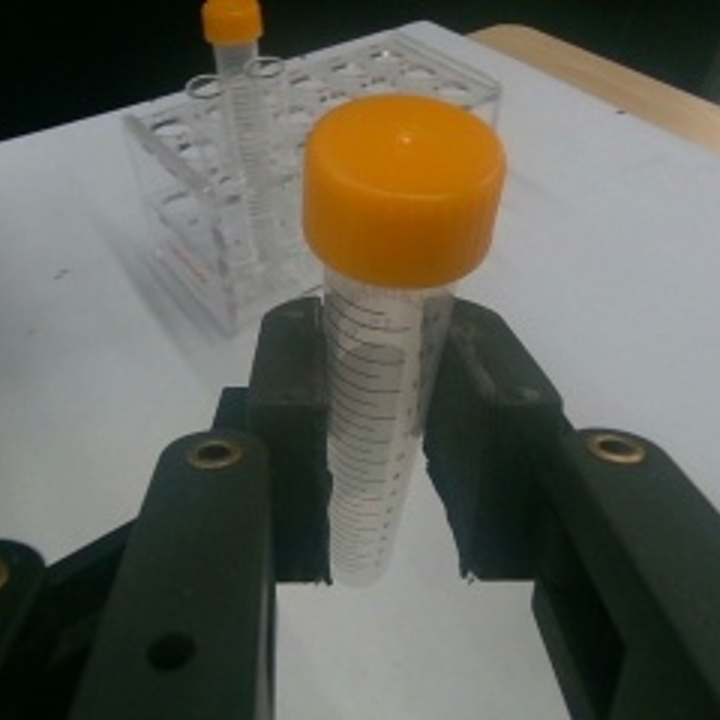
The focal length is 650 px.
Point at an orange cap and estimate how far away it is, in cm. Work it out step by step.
Pixel: (406, 157)
Edge pixels: (304, 192), (499, 192)
Size in the image = 499 - 304 = 195 px
Actual size: about 2.0 cm
Distance from the camera = focal length * actual size / size in the image = 650 * 2.0 / 195 = 6.7 cm
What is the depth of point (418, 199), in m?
0.062
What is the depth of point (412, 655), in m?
0.197
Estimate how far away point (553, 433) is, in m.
0.079
